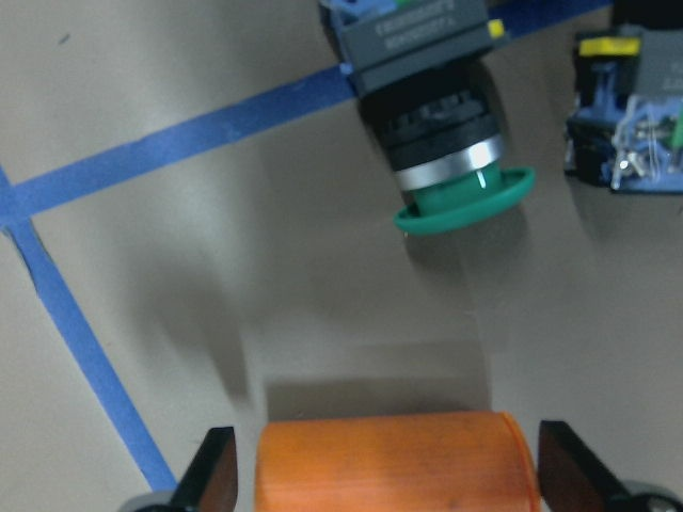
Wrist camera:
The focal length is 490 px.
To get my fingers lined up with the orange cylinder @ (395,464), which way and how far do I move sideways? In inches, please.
right: 0.1
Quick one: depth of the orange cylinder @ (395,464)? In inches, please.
5.6
